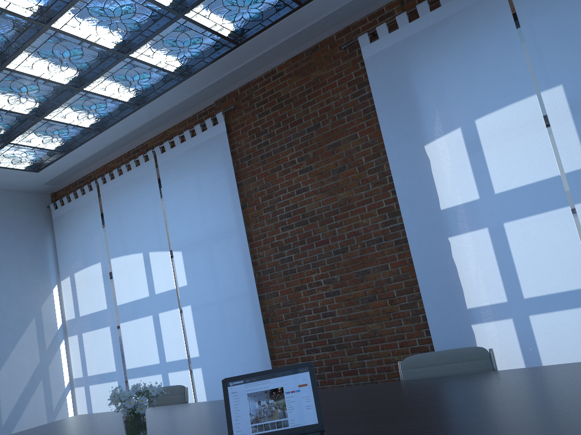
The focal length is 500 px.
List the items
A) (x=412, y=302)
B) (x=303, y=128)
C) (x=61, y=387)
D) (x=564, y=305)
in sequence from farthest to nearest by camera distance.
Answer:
1. (x=61, y=387)
2. (x=303, y=128)
3. (x=412, y=302)
4. (x=564, y=305)

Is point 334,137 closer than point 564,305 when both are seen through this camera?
No

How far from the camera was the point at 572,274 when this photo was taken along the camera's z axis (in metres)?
3.79

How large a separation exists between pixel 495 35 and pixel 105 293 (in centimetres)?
575

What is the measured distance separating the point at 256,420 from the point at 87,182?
6.45m

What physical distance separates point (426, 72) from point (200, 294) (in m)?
3.51

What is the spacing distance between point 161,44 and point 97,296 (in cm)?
394

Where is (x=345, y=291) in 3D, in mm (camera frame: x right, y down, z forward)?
(542, 535, 4981)

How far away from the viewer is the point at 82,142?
644 centimetres

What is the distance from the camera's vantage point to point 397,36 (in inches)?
182

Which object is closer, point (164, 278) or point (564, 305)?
point (564, 305)

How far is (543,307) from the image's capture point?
3896 millimetres

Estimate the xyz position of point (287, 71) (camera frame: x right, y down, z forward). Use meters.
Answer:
(-0.03, -1.79, 5.43)

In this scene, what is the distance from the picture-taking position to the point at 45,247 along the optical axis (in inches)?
306

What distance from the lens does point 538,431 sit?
4.85ft

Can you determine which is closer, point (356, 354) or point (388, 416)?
point (388, 416)

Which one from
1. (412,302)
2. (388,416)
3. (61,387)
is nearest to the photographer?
(388,416)

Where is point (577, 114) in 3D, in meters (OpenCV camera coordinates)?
(2.16, -0.93, 3.79)

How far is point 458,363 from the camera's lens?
2850 millimetres

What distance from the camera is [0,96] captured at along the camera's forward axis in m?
5.02

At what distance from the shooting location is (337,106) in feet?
16.6

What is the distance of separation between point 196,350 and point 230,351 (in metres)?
0.55

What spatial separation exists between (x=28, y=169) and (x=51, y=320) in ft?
7.48
